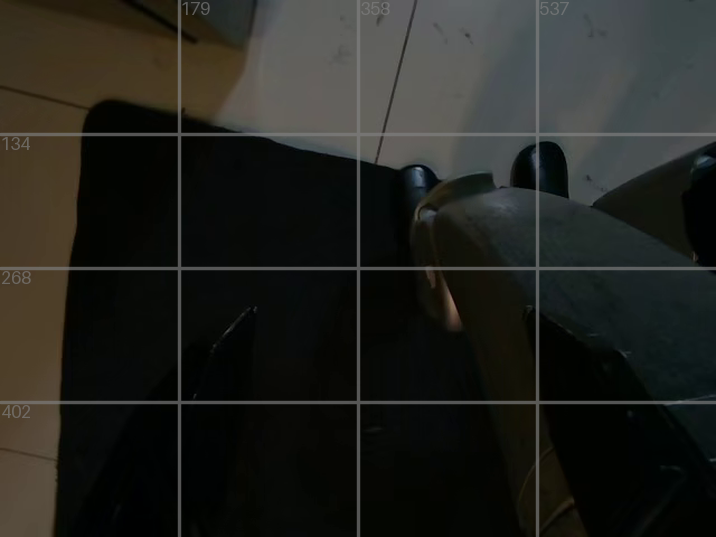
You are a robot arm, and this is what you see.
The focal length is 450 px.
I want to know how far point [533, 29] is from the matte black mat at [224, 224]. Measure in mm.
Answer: about 484 millimetres
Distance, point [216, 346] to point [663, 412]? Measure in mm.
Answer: about 81 millimetres
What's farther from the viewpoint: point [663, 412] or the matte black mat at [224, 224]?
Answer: the matte black mat at [224, 224]
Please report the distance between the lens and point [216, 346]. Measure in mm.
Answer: about 90 millimetres
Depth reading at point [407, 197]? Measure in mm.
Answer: about 577 millimetres
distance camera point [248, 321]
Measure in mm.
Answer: about 111 millimetres
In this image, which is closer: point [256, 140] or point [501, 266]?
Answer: point [501, 266]
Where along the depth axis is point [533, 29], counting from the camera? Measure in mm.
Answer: about 574 millimetres
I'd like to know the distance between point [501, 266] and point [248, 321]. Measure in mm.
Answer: about 84 millimetres
